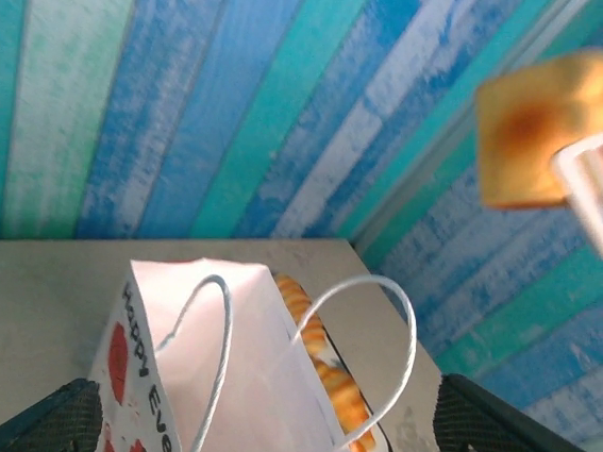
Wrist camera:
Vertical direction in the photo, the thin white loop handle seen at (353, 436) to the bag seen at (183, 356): up.
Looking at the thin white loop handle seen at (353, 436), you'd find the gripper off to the left in this shot.
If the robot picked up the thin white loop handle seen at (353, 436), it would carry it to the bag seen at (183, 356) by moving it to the left in the frame.
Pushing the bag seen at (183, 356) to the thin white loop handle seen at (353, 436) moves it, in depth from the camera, closer
